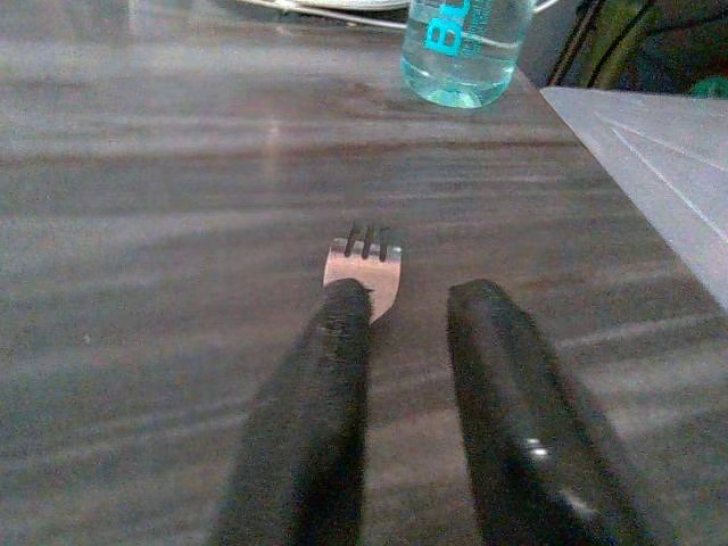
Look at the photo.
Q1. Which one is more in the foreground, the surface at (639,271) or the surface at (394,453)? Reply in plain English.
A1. In the comparison between the surface at (639,271) and the surface at (394,453), the closer to the camera is the surface at (394,453).

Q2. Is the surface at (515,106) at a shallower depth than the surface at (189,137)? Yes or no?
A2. no

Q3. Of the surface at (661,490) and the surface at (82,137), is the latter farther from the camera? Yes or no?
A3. yes

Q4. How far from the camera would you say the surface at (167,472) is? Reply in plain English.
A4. Along the camera's viewing axis, the surface at (167,472) is 10.2 cm out.

